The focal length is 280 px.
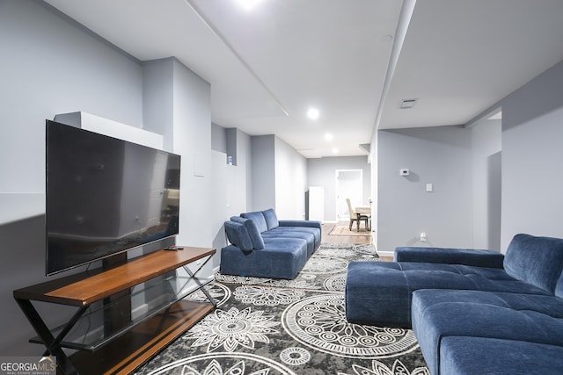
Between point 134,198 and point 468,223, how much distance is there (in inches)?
196

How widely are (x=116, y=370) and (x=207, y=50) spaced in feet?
8.61

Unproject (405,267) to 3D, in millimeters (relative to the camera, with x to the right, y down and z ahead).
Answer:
(1191, 771, 2662)

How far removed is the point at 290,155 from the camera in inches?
311

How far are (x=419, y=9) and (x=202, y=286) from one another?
2.72 metres

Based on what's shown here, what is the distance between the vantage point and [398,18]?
7.09 feet

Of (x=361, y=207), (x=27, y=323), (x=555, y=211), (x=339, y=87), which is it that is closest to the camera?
(x=27, y=323)

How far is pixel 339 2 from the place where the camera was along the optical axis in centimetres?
198

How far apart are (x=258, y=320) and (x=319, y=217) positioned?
7.70 meters

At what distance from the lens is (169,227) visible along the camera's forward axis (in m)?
2.53

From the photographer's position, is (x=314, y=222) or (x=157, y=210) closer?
(x=157, y=210)

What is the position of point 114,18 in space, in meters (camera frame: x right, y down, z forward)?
(-1.28, -1.30, 2.12)

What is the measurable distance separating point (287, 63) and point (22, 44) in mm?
2106

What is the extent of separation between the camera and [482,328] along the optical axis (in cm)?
148

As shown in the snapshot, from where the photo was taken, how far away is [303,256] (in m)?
4.18

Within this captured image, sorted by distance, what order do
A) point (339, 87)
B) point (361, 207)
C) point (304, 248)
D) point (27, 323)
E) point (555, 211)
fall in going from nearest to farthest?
point (27, 323) → point (555, 211) → point (339, 87) → point (304, 248) → point (361, 207)

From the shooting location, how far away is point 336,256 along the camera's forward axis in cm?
492

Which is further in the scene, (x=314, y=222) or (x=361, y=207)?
(x=361, y=207)

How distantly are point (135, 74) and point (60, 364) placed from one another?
7.97ft

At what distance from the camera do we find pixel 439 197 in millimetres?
4719

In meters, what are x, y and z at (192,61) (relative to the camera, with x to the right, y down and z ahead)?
(-0.92, -1.29, 2.84)

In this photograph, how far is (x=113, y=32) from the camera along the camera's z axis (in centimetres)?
229

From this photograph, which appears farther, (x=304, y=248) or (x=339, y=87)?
(x=304, y=248)
